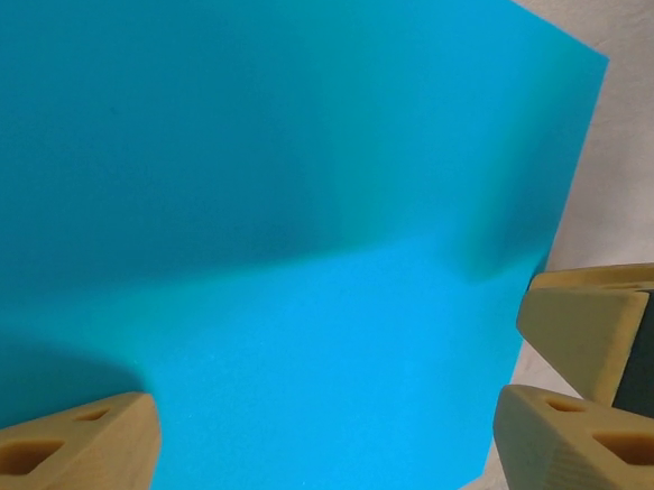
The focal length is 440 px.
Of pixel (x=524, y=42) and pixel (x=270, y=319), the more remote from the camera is pixel (x=524, y=42).
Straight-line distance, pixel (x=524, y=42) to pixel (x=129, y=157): 12cm.
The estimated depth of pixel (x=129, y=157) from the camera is 8cm.
